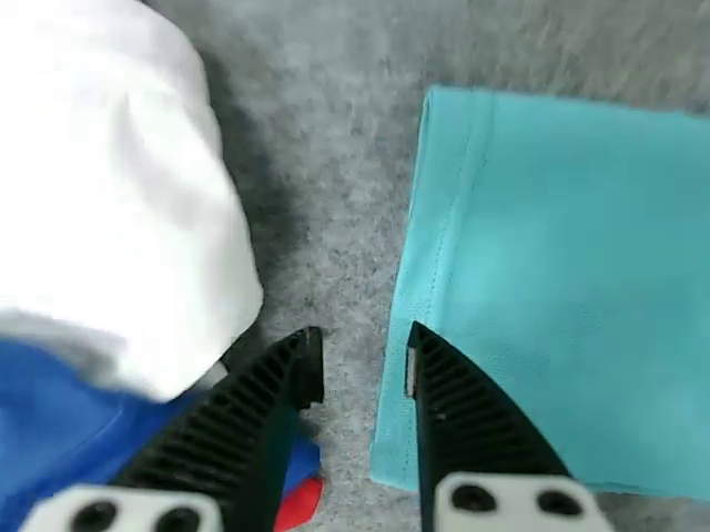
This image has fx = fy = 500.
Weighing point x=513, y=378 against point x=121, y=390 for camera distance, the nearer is point x=121, y=390.
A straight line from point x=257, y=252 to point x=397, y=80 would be 7.2 centimeters long.
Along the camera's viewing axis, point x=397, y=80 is 15.4 centimeters out.
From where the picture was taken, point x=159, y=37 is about 12.9 centimeters away.
